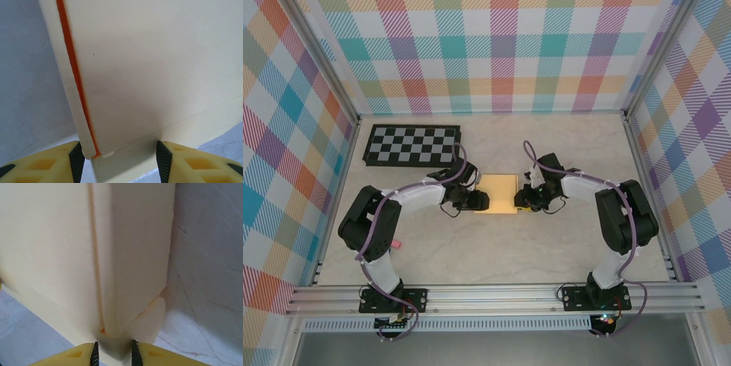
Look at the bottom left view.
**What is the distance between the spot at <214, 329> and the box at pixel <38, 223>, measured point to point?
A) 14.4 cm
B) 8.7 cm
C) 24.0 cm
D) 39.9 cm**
B

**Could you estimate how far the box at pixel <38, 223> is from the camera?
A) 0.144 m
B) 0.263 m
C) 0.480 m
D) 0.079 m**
D

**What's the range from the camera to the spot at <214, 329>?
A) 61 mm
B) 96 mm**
B

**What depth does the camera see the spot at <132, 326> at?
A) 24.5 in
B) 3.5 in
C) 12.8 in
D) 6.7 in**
B

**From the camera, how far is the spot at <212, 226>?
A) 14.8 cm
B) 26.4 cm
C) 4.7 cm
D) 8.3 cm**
D

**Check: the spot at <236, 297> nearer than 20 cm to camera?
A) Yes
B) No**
A

